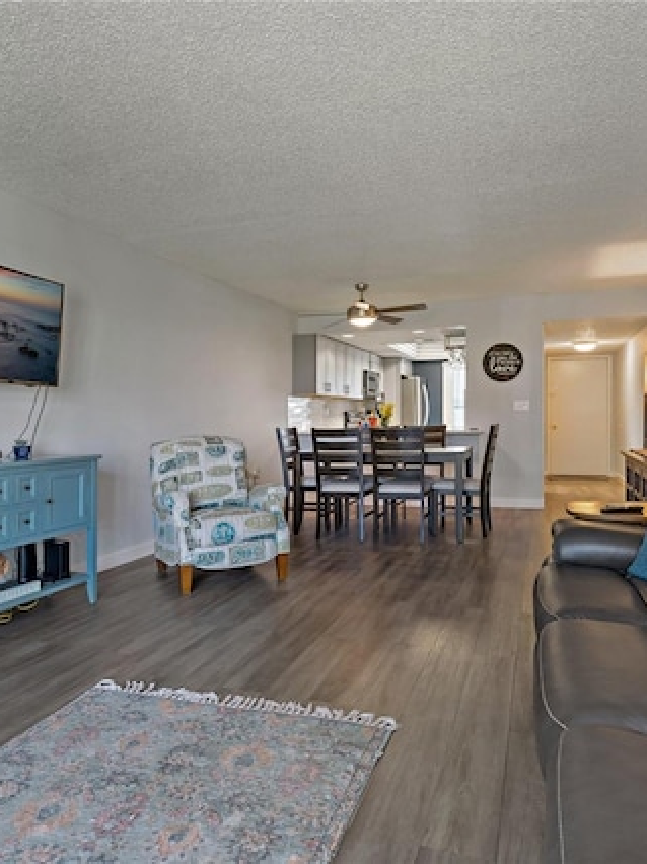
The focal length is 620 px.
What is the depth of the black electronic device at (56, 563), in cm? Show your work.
Edges: (55, 538), (55, 582)
True size ~ 24.3 cm
Size in the image = 582 - 538 = 44 px
Distance = focal length * true size / size in the image = 620 * 24.3 / 44 = 342.4 cm
